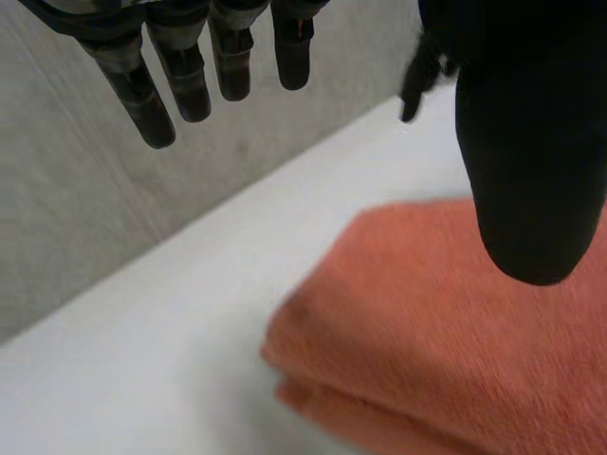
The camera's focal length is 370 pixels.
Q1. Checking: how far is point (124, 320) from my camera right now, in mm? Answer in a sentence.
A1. Its depth is about 434mm.

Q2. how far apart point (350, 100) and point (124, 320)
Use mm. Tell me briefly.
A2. About 654mm.

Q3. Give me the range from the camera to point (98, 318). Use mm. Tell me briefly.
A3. Estimated at 473mm.

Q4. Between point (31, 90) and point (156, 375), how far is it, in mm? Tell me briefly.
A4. approx 446mm

